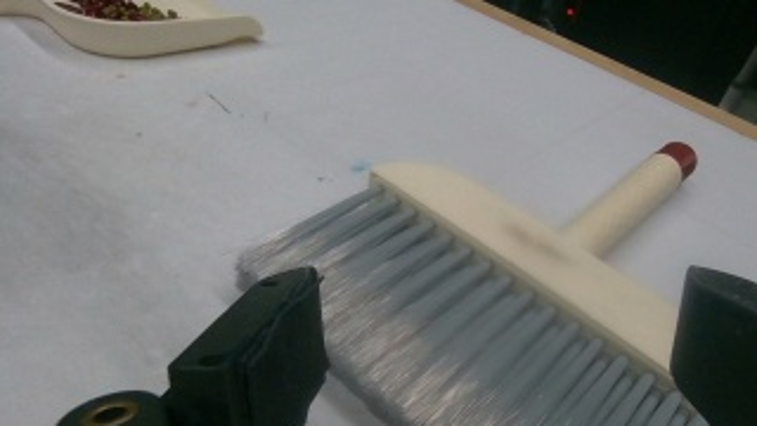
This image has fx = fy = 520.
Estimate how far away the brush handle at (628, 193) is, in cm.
25.4
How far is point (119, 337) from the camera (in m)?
0.158
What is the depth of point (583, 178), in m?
0.287
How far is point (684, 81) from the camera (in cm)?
159.2
